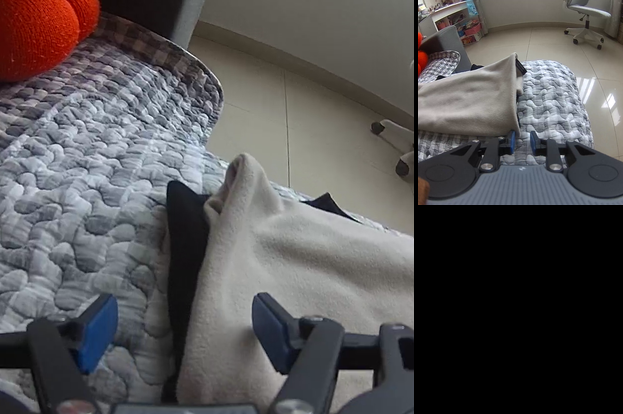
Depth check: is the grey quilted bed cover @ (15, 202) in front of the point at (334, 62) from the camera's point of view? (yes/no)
Yes.
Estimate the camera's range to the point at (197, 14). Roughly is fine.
58cm.
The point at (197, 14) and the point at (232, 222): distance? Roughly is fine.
51cm.
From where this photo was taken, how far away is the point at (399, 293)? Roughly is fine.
23cm.
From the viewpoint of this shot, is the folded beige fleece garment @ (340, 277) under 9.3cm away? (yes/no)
No.
